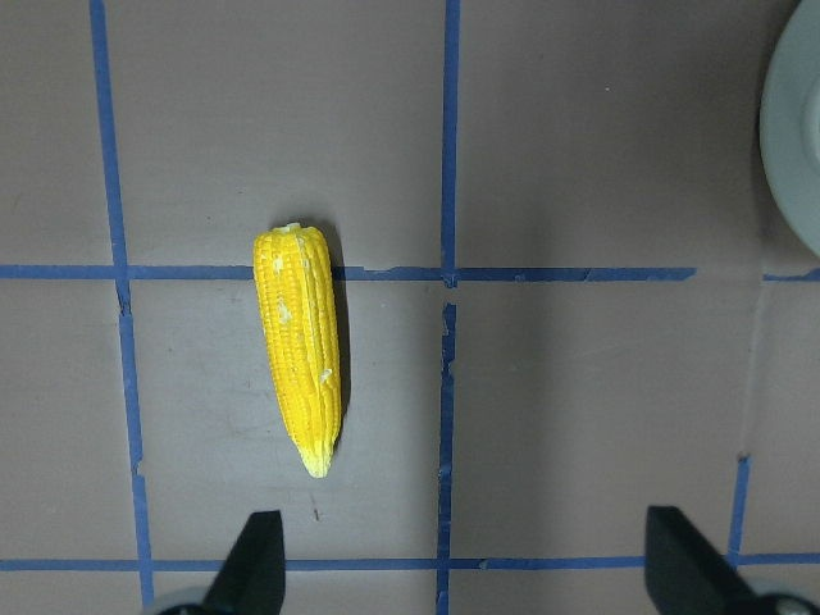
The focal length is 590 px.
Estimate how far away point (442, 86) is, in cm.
41.1
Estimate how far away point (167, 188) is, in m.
0.420
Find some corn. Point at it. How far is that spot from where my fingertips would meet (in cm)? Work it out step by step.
Where the fingertips would meet: at (459, 522), depth ≈ 16.0 cm
Corn: at (291, 262), depth ≈ 38.3 cm
Forward = object depth - fingertip depth = 38.3 - 16.0 = 22.3 cm
Right of the fingertips ≈ -9.1 cm
Down from the fingertips ≈ -8.8 cm
Distance = √(forward² + right² + down²) = √(22.3² + (-9.1)² + (-8.8)²) = 25.6 cm
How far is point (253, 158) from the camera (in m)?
0.417
